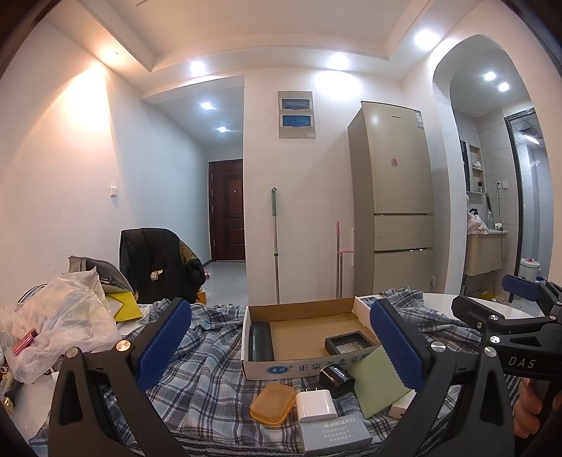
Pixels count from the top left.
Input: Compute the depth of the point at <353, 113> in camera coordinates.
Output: It's roughly 1.73 m from the lens.
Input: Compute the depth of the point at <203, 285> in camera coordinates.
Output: It's roughly 2.92 m from the lens.
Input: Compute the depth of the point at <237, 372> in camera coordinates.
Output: It's roughly 0.28 m from the lens.
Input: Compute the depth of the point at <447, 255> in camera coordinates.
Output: It's roughly 1.42 m from the lens.
